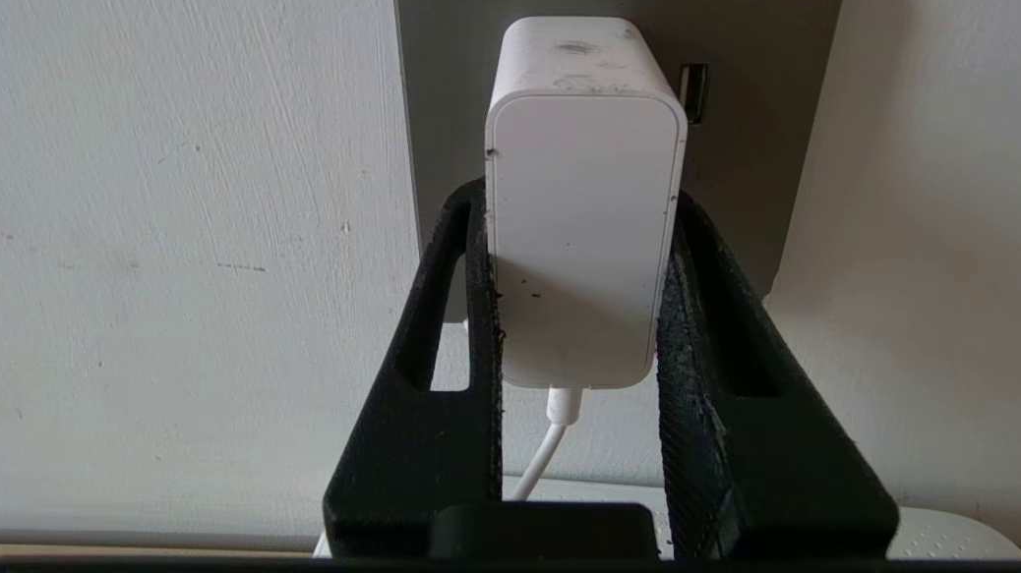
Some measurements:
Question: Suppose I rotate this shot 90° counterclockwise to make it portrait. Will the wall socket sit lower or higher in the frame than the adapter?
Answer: Higher.

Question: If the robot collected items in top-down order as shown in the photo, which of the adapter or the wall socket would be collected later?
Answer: The adapter.

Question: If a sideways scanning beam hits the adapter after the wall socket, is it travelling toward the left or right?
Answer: Left.

